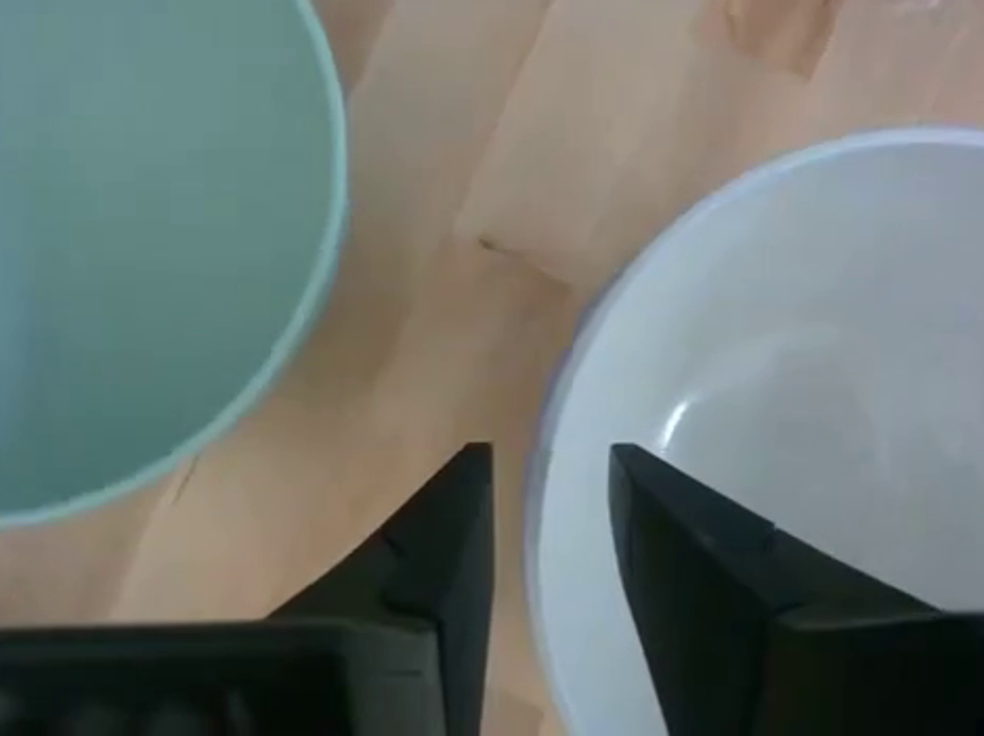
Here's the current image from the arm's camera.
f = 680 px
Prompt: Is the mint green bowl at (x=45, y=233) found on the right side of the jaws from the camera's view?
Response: No.

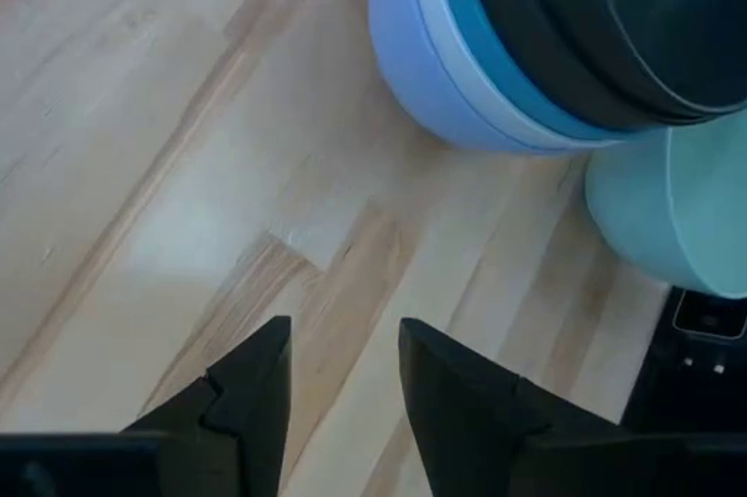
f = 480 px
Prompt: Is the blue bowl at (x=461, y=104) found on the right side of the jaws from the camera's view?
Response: Yes.

